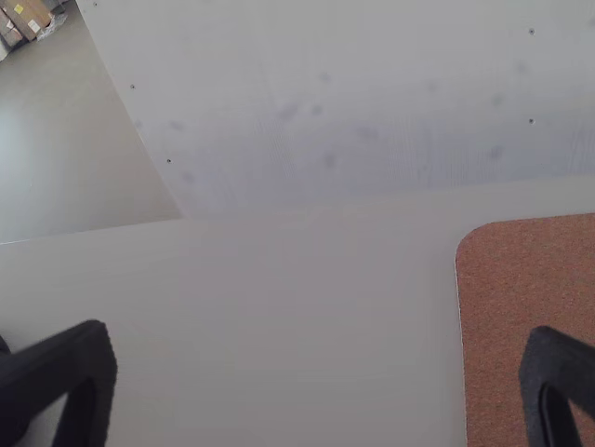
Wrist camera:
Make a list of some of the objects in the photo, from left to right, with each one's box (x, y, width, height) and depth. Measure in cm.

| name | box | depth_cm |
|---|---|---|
| clear plastic bag | [37, 12, 31, 29] | 413.8 |
| brown cork mat | [456, 214, 139, 233] | 34.7 |

